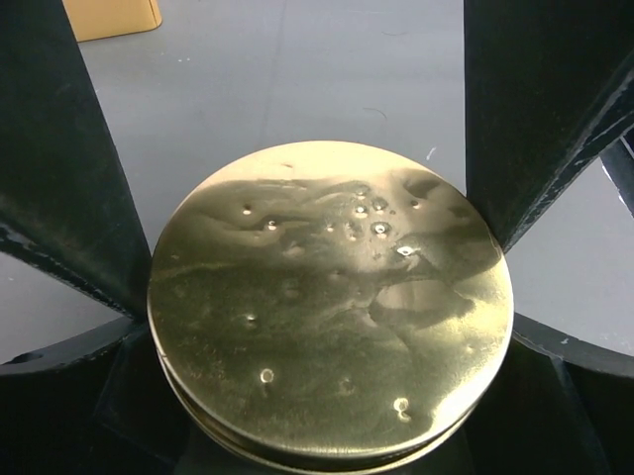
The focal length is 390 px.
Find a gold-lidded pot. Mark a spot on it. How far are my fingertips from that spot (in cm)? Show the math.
Where the fingertips would meet: pixel (324, 288), depth ≈ 14.9 cm
Gold-lidded pot: pixel (331, 296), depth ≈ 7.9 cm
Forward = object depth - fingertip depth = 7.9 - 14.9 = -7.0 cm
Right of the fingertips ≈ 0.1 cm
Down from the fingertips ≈ -0.7 cm
Total distance = √(forward² + right² + down²) = √((-7.0)² + 0.1² + (-0.7)²) = 7.0 cm
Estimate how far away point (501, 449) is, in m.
0.09
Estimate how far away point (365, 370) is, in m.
0.07
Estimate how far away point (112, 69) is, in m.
0.24
